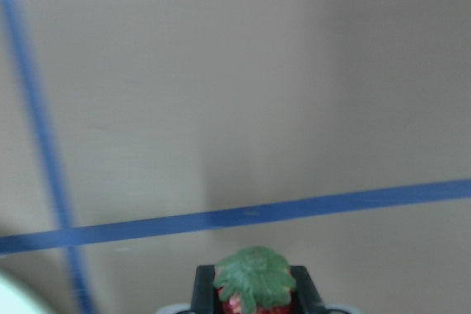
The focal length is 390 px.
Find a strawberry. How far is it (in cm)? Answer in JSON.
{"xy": [254, 283], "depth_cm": 13.2}
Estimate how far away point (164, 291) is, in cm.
21.3
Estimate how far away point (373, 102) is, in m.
0.19
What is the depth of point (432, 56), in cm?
18.8
